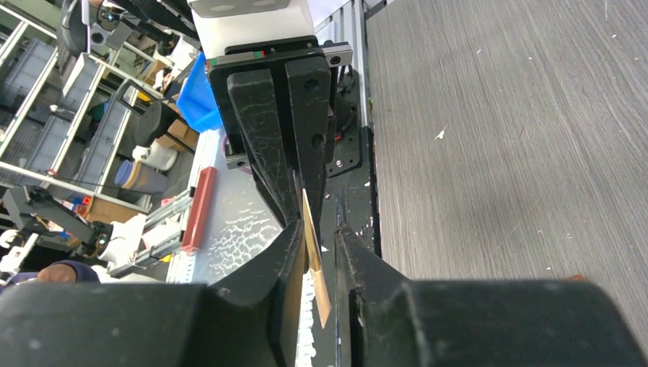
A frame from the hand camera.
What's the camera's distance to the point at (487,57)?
43.0 cm
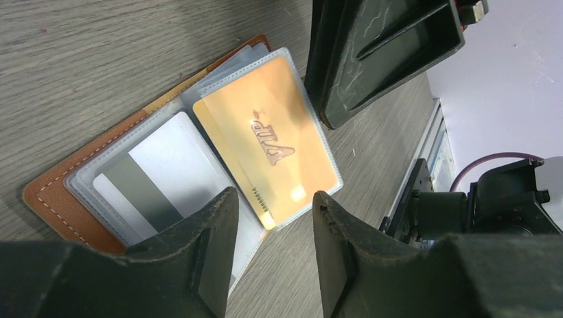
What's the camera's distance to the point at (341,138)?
28.2 cm
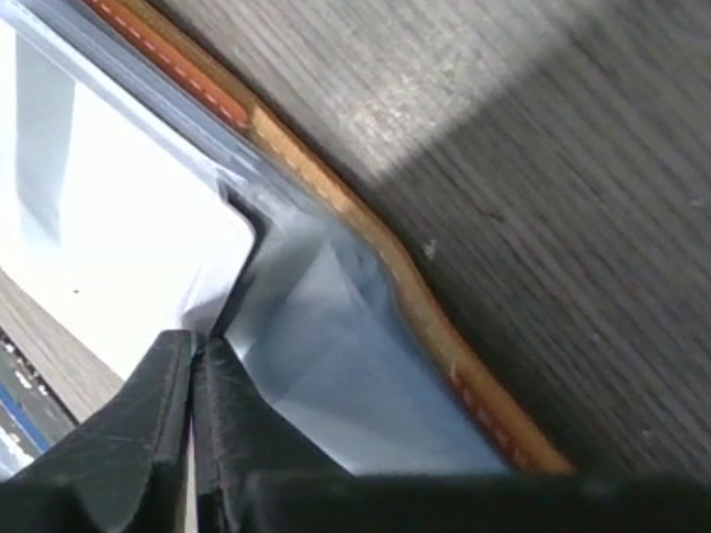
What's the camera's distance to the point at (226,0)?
10.3 cm
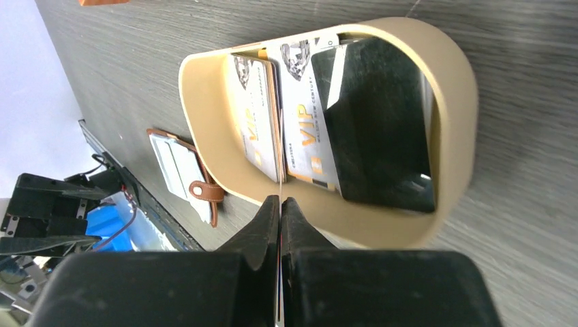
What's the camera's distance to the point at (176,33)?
27.3 cm
